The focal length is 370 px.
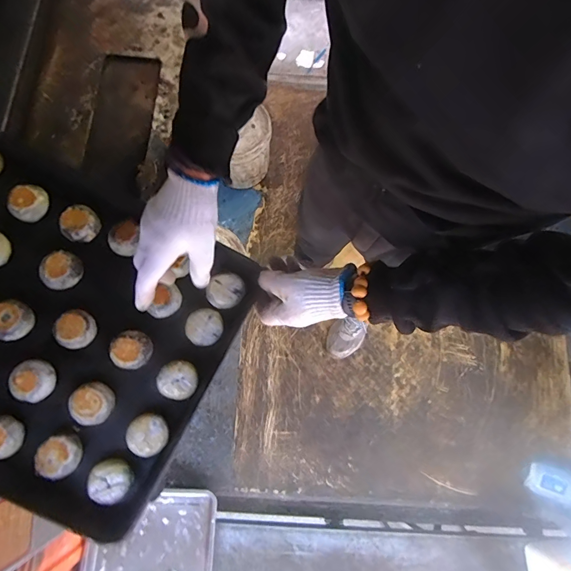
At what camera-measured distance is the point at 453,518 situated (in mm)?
1178

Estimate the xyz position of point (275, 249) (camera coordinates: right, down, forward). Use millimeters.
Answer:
(-38, -133, 1381)

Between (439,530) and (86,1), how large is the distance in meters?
1.615

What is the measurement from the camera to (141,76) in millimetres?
639

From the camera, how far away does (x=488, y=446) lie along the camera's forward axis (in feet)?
3.941

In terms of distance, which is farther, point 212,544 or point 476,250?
point 212,544

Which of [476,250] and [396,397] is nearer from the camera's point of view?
[476,250]

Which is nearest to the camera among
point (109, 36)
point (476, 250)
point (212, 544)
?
point (476, 250)

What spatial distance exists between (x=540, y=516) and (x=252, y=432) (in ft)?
3.029

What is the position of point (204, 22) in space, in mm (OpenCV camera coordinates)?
(-80, -259, 366)

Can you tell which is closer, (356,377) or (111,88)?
(111,88)

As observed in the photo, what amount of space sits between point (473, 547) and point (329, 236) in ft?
3.443

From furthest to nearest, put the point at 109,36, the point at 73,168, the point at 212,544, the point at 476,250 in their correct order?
the point at 212,544, the point at 109,36, the point at 73,168, the point at 476,250

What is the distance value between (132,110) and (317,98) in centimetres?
104.0

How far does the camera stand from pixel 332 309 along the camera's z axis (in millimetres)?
447

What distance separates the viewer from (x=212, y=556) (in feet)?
3.719

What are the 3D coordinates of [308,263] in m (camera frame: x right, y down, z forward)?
(0.074, -0.070, 1.169)

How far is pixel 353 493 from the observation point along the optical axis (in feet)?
3.963

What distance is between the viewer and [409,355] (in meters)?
1.286

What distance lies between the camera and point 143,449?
48.2 cm

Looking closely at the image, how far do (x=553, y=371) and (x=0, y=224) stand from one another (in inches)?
60.88

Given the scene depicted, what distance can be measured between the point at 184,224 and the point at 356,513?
1193mm

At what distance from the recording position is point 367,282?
422 mm
